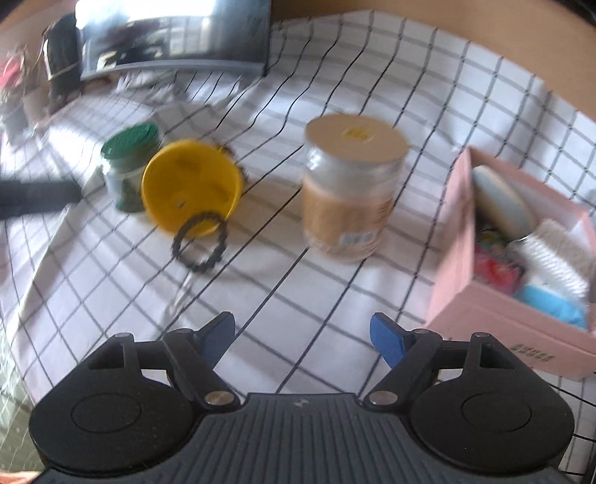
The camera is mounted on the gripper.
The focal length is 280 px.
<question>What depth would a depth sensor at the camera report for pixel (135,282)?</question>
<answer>211 millimeters.</answer>
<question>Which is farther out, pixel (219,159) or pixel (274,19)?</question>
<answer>Pixel (274,19).</answer>
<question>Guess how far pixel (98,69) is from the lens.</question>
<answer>463 millimeters.</answer>
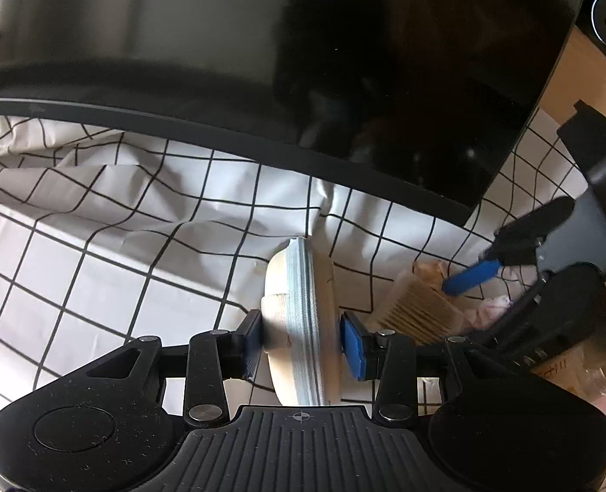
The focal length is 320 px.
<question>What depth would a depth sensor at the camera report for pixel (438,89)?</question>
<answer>164 millimeters.</answer>
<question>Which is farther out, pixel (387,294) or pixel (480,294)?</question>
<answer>Pixel (480,294).</answer>
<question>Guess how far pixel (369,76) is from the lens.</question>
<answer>165 millimeters.</answer>
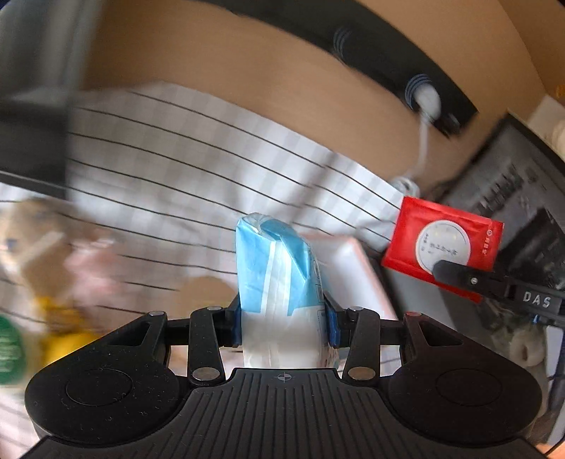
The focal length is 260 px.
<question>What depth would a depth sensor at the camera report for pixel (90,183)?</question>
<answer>282 millimeters.</answer>
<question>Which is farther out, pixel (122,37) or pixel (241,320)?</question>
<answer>Pixel (122,37).</answer>
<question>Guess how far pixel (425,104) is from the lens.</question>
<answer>292 millimeters.</answer>
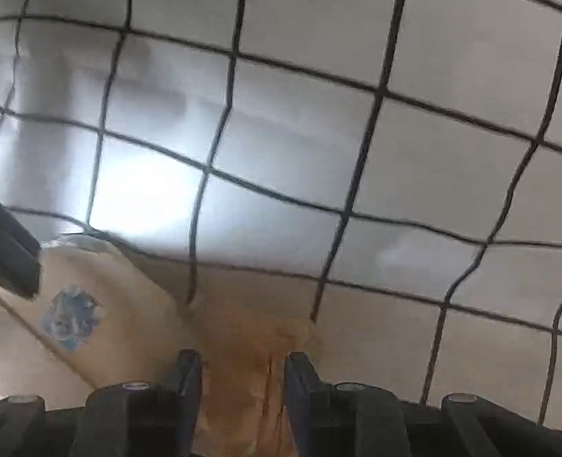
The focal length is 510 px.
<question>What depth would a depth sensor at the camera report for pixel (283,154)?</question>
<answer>167 millimeters.</answer>
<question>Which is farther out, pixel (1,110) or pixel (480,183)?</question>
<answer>Pixel (1,110).</answer>
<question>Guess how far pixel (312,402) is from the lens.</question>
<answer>94 millimeters.</answer>
